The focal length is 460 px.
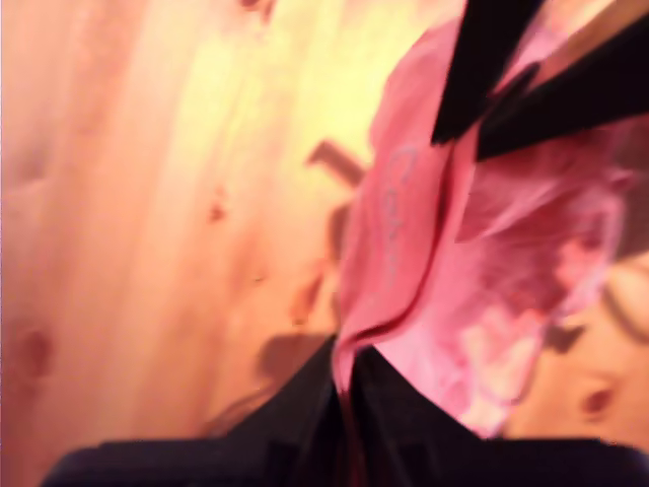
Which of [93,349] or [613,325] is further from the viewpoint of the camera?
[93,349]

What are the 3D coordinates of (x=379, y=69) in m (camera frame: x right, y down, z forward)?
(0.028, -0.117, 0.293)

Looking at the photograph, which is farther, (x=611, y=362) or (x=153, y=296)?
(x=153, y=296)

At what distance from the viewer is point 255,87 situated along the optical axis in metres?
0.311

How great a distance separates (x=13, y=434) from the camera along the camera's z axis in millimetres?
367

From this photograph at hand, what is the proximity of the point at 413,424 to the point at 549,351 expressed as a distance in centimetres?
22.5

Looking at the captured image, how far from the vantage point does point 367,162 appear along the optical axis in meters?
0.296

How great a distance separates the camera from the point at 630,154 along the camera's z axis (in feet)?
0.856

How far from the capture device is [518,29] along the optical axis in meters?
0.070

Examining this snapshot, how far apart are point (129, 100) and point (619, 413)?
1.241ft

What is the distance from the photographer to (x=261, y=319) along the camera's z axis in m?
0.316

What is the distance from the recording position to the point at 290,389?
0.321ft

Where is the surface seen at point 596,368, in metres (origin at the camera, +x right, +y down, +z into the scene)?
(0.152, 0.068, 0.270)

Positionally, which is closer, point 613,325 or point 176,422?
point 613,325

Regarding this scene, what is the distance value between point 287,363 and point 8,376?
0.768ft

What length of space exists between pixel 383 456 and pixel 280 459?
0.097ft

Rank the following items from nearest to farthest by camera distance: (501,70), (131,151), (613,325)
1. (501,70)
2. (613,325)
3. (131,151)

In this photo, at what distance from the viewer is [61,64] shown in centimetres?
34.2

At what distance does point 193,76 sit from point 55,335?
0.727 ft

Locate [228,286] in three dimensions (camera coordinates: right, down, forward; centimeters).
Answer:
(-7.5, 2.4, 32.0)

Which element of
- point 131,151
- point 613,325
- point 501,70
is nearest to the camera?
point 501,70

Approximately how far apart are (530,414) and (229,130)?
26.6cm

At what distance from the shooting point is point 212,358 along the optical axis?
32.5 cm
